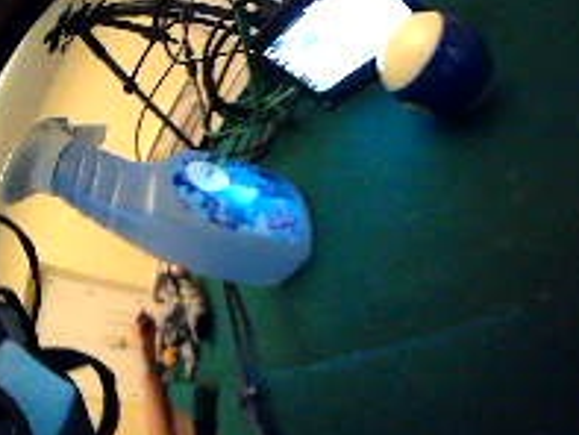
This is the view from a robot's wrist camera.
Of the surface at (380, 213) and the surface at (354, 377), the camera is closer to the surface at (354, 377).
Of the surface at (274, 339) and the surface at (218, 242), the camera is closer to the surface at (218, 242).
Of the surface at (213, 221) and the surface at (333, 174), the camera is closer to the surface at (213, 221).
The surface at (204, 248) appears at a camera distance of 12.9 cm.
